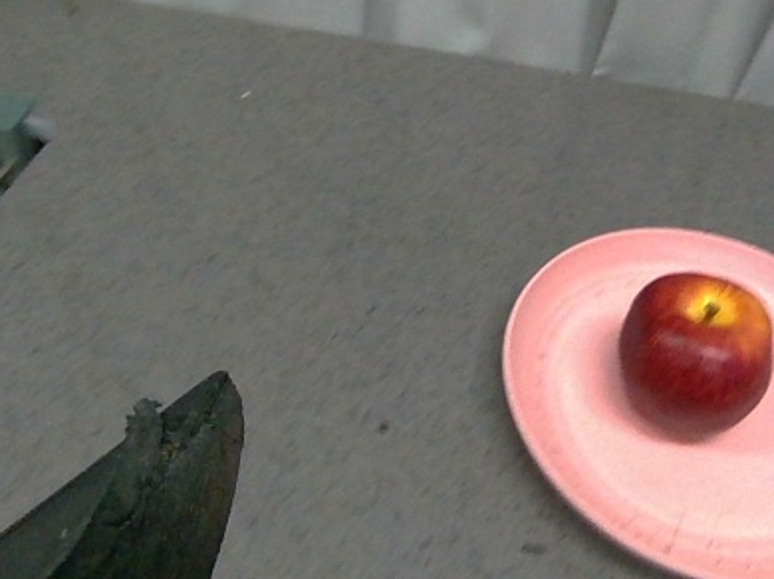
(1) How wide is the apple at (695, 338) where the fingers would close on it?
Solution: I'd say 72 mm.
